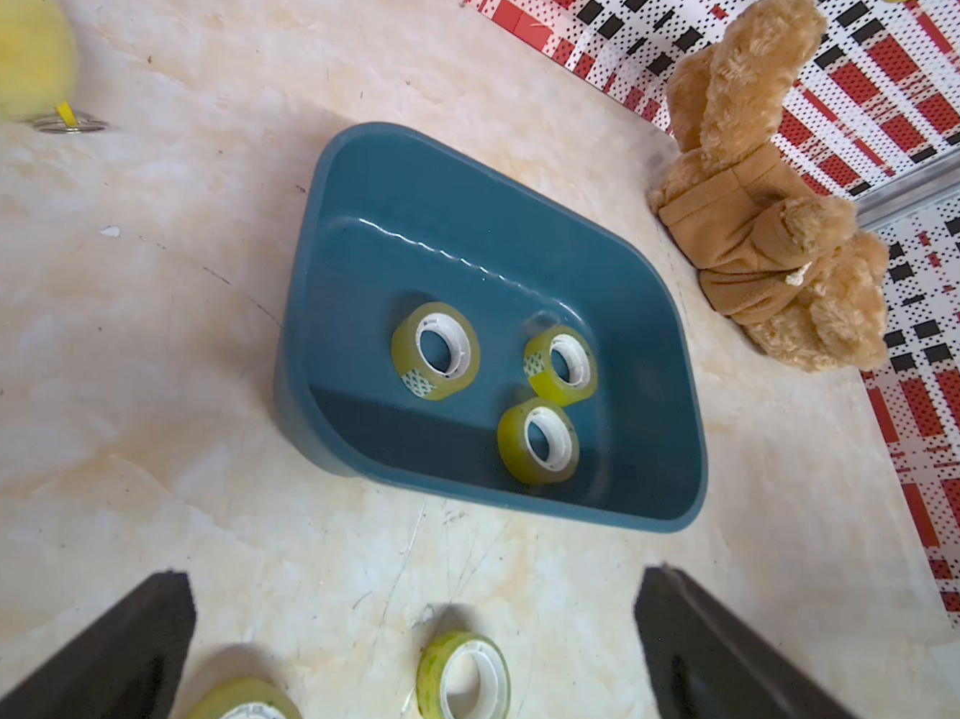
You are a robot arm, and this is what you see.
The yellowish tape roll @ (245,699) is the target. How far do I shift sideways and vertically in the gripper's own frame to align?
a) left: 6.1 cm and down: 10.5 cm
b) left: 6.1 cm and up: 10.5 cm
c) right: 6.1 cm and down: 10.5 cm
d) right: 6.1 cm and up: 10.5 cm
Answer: a
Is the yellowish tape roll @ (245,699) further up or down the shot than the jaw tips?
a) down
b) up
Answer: a
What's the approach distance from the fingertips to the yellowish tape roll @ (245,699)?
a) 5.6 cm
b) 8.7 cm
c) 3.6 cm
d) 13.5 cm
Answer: c
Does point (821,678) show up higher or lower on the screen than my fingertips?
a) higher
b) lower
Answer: b
